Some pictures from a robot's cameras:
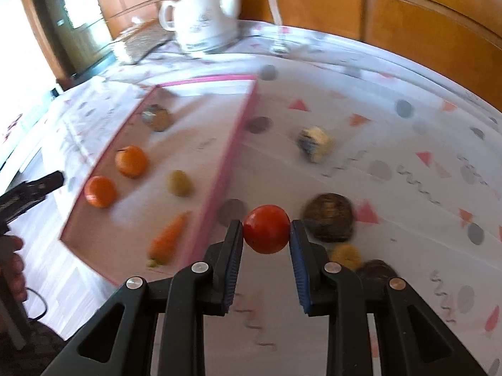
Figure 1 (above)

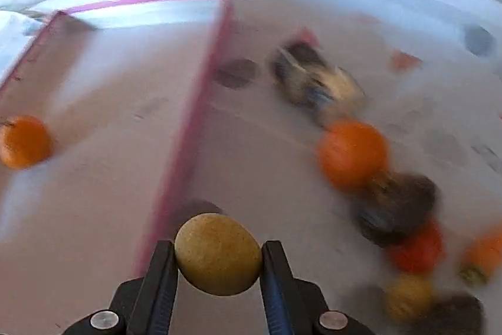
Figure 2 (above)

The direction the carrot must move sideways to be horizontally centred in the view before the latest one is right.
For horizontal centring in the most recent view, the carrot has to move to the left.
